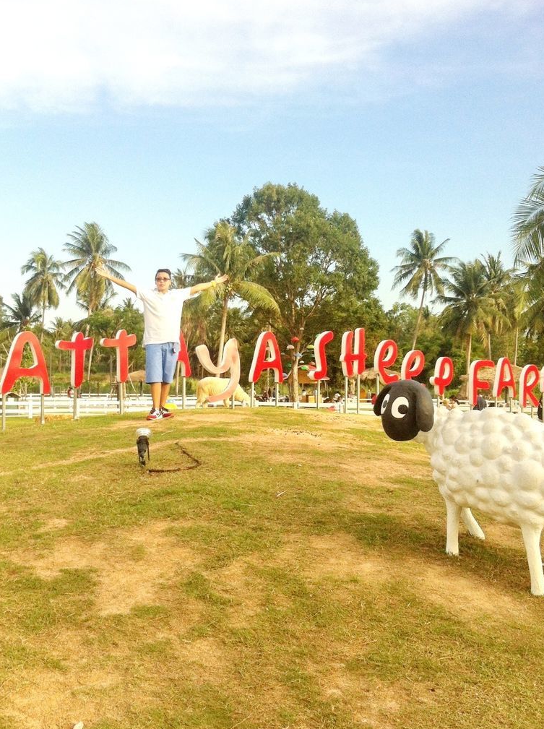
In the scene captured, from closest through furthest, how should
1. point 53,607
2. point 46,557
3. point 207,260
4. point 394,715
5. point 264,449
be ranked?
point 394,715 → point 53,607 → point 46,557 → point 264,449 → point 207,260

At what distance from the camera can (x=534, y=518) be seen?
6721mm

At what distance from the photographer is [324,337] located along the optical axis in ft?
69.7

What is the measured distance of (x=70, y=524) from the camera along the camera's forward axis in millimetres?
8170

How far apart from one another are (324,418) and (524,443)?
11529mm

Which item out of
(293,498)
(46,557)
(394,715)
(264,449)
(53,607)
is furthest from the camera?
(264,449)

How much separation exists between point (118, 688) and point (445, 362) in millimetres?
21932

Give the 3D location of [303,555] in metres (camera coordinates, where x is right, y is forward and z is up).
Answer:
(0.34, 7.45, -2.08)

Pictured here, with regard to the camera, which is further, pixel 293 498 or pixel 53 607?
pixel 293 498

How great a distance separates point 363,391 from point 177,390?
2983 centimetres

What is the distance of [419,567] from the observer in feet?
24.2

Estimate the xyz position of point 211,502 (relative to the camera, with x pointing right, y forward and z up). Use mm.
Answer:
(-793, 8786, -1787)

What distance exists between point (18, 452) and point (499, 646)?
29.5 ft

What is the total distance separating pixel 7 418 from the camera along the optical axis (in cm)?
2885

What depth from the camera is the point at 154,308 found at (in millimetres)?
14047

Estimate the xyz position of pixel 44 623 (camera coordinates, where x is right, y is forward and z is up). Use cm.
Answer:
(-196, 583, -223)

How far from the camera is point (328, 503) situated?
9.24 meters

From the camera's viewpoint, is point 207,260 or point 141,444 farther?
point 207,260

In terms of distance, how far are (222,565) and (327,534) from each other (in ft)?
5.14

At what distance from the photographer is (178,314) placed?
14.2 m

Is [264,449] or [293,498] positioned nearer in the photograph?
[293,498]

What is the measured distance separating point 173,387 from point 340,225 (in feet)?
57.1

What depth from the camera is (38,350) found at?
14968 mm
